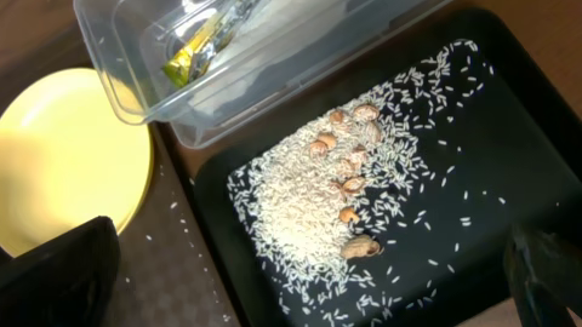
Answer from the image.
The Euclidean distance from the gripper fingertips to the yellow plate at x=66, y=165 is 373 mm.
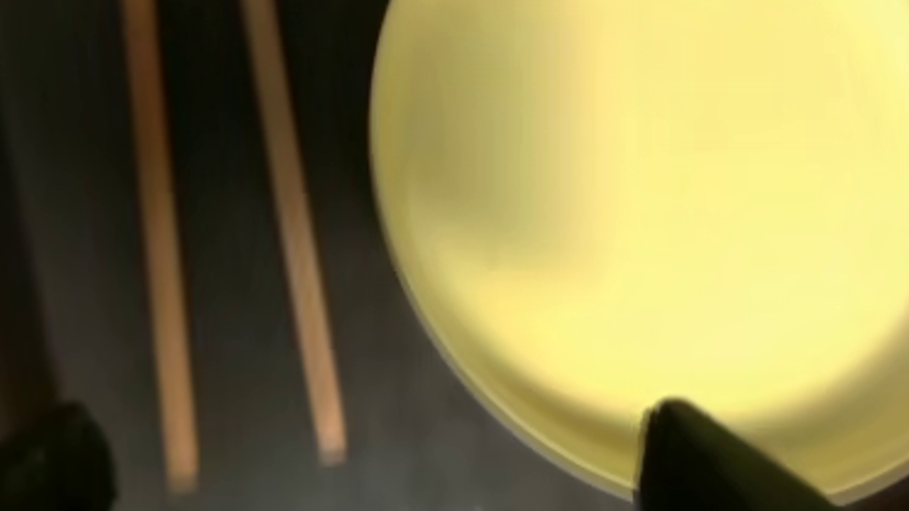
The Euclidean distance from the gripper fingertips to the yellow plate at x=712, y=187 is 161 mm.
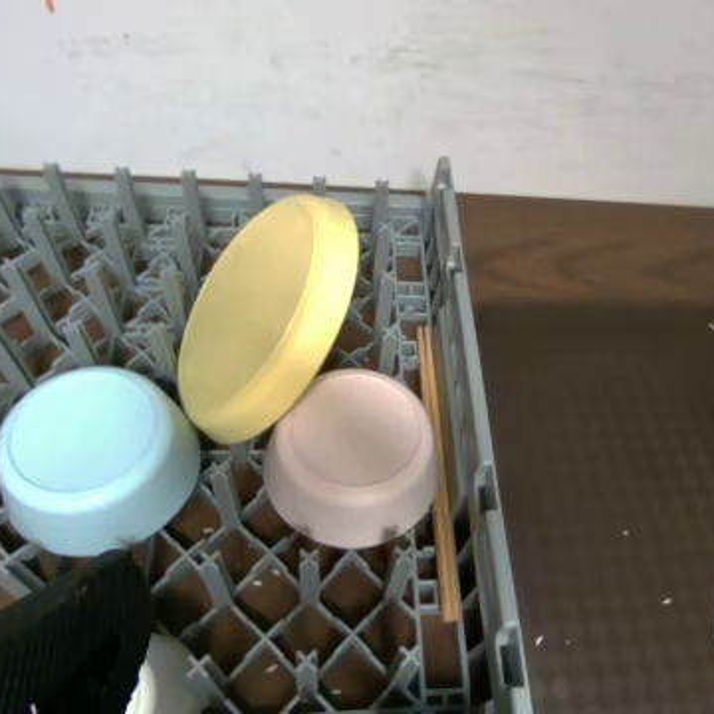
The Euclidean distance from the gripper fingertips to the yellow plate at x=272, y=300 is 328 mm.
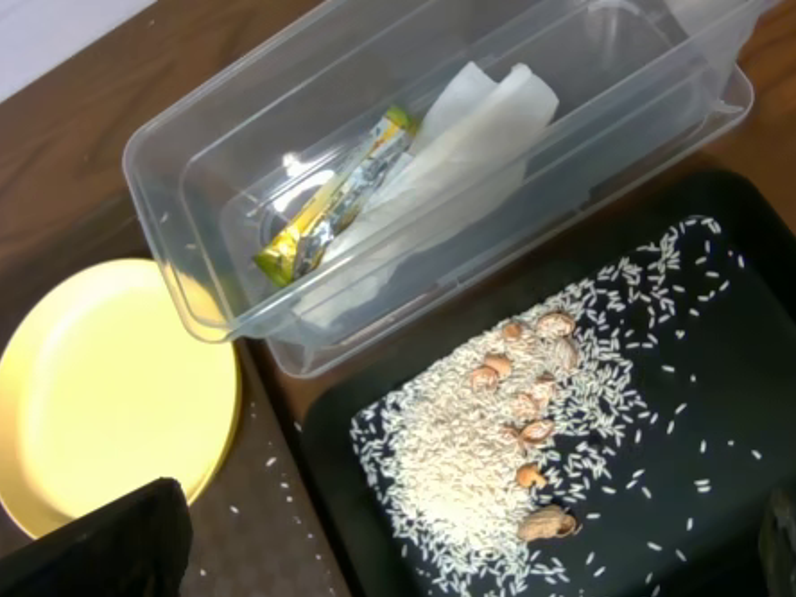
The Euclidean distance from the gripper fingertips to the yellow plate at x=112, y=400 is 374 mm.
